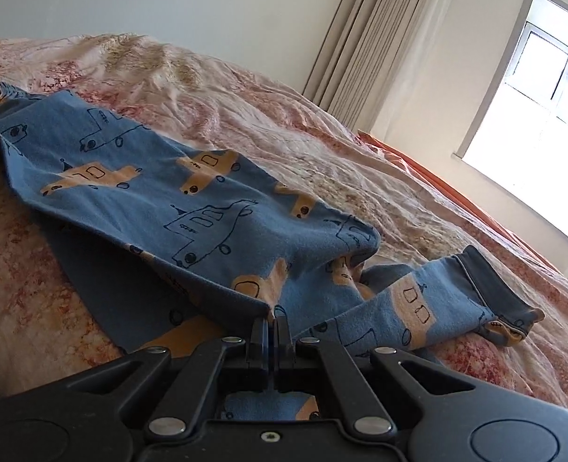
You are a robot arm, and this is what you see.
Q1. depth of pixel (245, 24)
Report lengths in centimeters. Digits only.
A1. 187.7

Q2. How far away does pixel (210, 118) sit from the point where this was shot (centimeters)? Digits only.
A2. 45.7

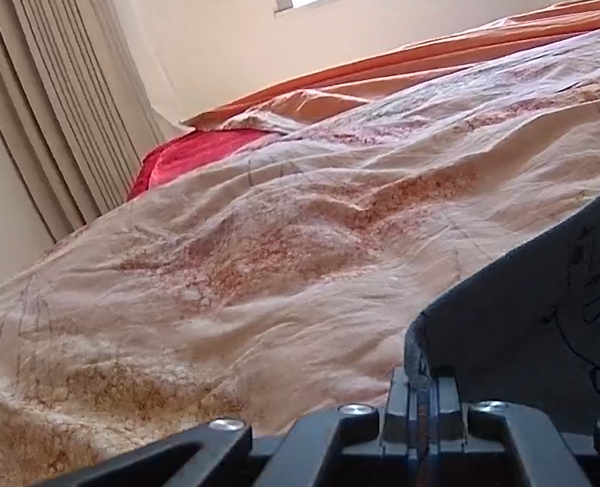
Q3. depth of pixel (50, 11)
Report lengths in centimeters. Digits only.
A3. 213.7

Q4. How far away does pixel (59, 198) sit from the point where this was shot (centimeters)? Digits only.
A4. 247.9

